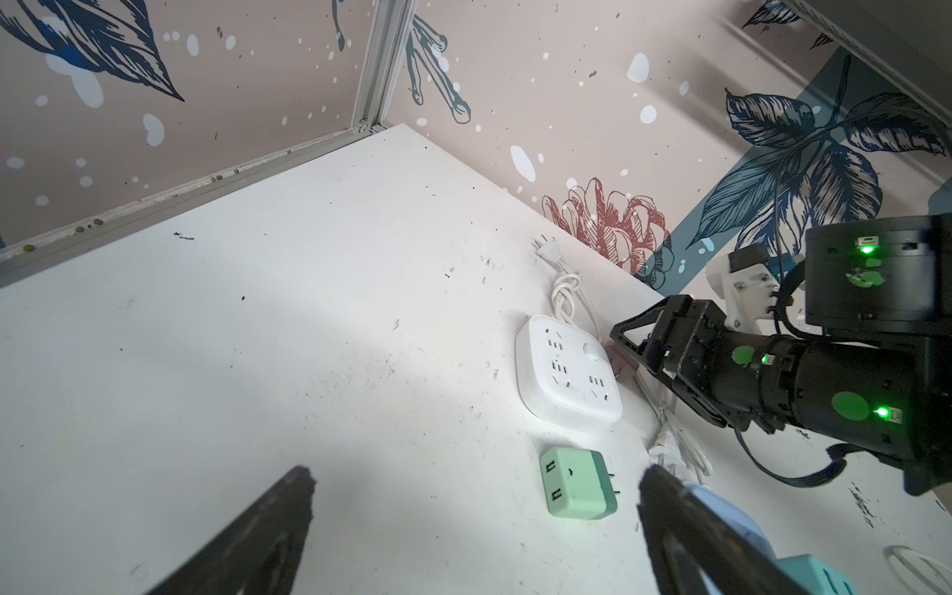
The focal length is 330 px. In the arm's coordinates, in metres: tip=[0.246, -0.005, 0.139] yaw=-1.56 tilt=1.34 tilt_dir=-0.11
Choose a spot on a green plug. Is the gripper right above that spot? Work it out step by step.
Green plug: at (576, 482)
Where the gripper would land: (355, 580)
Offset right in the image ≈ 0.137 m
Offset up in the image ≈ 0.056 m
Image right, in the arm's axes = (cos(yaw), sin(yaw)) = (cos(-1.56), sin(-1.56)) = (0.011, -1.000)
Image up, in the arm's axes = (-sin(yaw), cos(yaw)) = (1.000, 0.011)
Move = offset right × image right + offset up × image up = 0.137 × (0.011, -1.000) + 0.056 × (1.000, 0.011) = (0.058, -0.136) m
Target = tip + move = (0.246, -0.005) + (0.058, -0.136) = (0.304, -0.141) m
Distance to move = √(0.058² + (-0.136)²) = 0.148 m
Lined up (within 0.02 m)? 0.148 ≥ 0.02, so no
